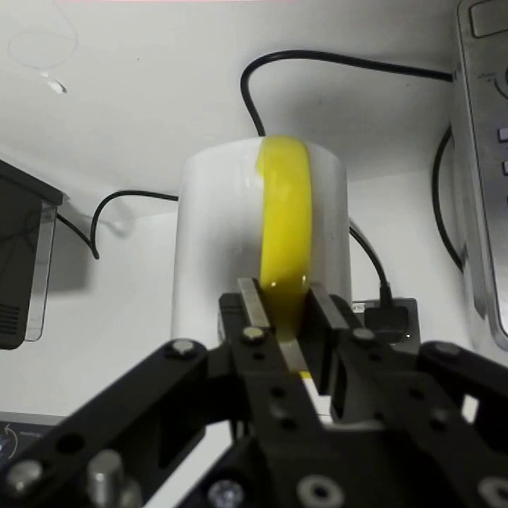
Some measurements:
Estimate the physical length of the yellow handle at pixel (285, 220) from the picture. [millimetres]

72

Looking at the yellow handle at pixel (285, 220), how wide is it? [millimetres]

16

